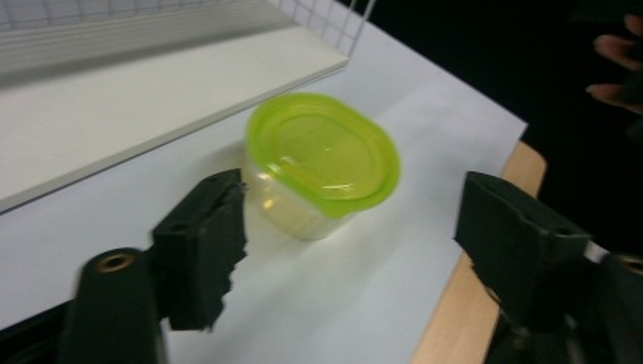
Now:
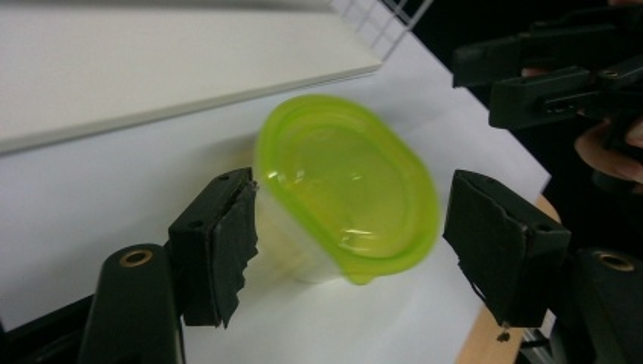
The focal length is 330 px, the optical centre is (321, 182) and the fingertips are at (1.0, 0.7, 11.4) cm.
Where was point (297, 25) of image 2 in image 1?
[268, 43]
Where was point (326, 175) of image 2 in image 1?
[305, 152]
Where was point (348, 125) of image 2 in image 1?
[314, 111]
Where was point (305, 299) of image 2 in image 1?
[310, 253]
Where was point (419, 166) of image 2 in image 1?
[378, 130]
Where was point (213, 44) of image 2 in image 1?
[198, 75]
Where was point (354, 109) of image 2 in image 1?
[318, 99]
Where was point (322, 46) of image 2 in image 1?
[291, 56]
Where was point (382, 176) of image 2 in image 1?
[350, 144]
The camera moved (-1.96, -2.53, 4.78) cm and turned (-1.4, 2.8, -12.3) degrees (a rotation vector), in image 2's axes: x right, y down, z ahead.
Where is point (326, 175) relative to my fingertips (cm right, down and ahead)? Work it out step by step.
In image 1: (305, 152)
Lens distortion: small
Corrected for the turn = (305, 152) rotated by (1.4, -2.8, 12.3) degrees = (297, 139)
Disparity in y = 139 - 175 = -36 px
Pixels from centre = 139 - 182 = -43 px
Depth = (focal length · move down - pixels from centre · move ahead) / disparity = (330 · (-2.53) - (-43) · 4.78) / (-36) = (-834.9 - (-205.54)) / (-36) = -629.36 / (-36) = 17.5 cm
Right of the camera = (x - centre x) · depth / focal length = (326 - 321) · 17.5 / 330 = 0.3 cm
Down from the camera = (y - centre y) · depth / focal length = (175 - 182) · 17.5 / 330 = -0.4 cm
From the fingertips = (right, down, depth) - fingertips = (0.3, -0.4, 17.5) - (1.0, 0.7, 11.4) = (-0.7, -1.1, 6.1) cm
If I closed now, would that point be between the fingertips? no
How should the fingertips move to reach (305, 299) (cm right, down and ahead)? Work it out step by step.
In image 1: (310, 253)
Lens distortion: small
Corrected for the turn = (310, 253) rotated by (1.4, -2.8, 12.3) degrees = (280, 239)
Disparity in y = 239 - 299 = -60 px
Pixels from centre = 239 - 182 = 57 px
Depth = (focal length · move down - pixels from centre · move ahead) / disparity = (330 · (-2.53) - 57 · 4.78) / (-60) = (-834.9 - 272.46) / (-60) = -1107.36 / (-60) = 18.5 cm
Right of the camera = (x - centre x) · depth / focal length = (305 - 321) · 18.5 / 330 = -0.9 cm
Down from the camera = (y - centre y) · depth / focal length = (299 - 182) · 18.5 / 330 = 6.6 cm
From the fingertips = (right, down, depth) - fingertips = (-0.9, 6.6, 18.5) - (1.0, 0.7, 11.4) = (-1.9, 5.9, 7.1) cm
If I closed now, would that point be between the fingertips? no
